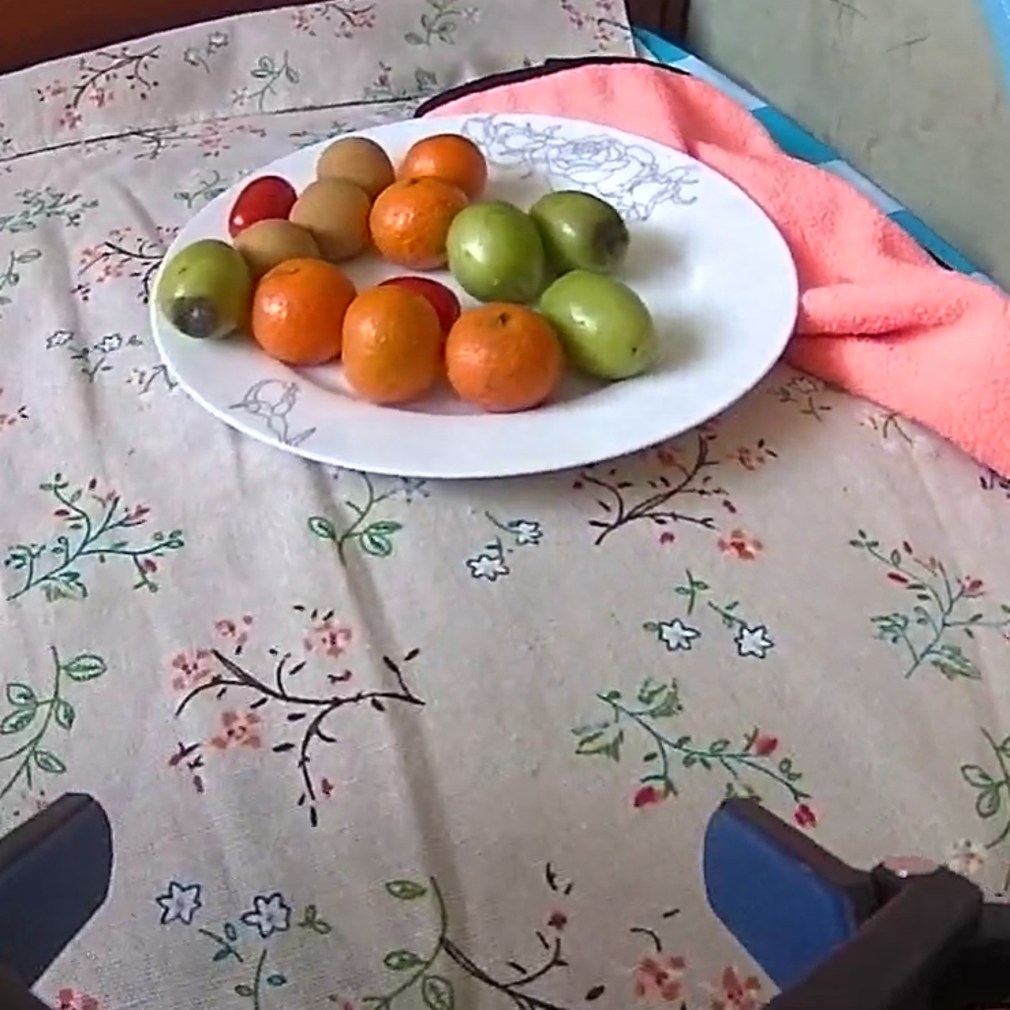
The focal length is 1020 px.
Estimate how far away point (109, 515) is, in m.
0.266
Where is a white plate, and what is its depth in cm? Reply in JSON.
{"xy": [711, 270], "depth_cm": 30.7}
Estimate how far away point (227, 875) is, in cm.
19.9
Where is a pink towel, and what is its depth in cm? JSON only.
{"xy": [916, 339], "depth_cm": 27.4}
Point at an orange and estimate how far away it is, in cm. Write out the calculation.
Location: (500, 351)
Edge pixels: (445, 357), (563, 357)
Size in the image = 563 - 445 = 118 px
True size ≈ 3.1 cm
Depth = focal length × true size / size in the image = 1020 × 3.1 / 118 = 26.8 cm
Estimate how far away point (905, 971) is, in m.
0.069
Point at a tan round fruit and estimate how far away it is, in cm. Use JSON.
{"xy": [333, 209], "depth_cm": 32.0}
